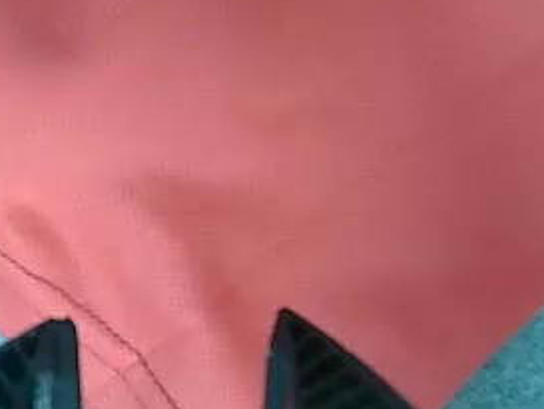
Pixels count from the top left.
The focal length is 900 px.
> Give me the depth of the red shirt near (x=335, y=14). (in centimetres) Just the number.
18.4
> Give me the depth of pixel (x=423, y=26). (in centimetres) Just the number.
19.0
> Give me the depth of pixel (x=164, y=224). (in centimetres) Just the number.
19.9
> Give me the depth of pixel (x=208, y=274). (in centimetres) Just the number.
20.6
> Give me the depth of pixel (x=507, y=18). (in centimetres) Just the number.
19.1
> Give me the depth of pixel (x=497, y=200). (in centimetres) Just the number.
21.2
